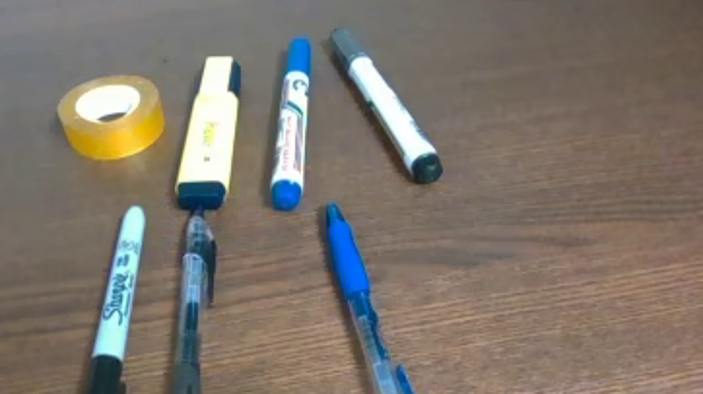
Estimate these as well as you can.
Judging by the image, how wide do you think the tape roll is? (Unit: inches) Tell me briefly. For the tape roll, the width is 2.1 inches.
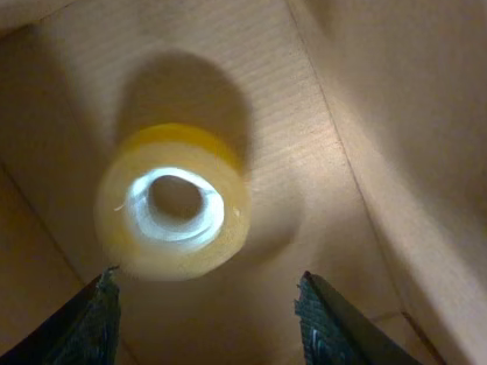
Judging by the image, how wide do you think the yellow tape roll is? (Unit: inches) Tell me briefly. For the yellow tape roll, the width is 2.4 inches.
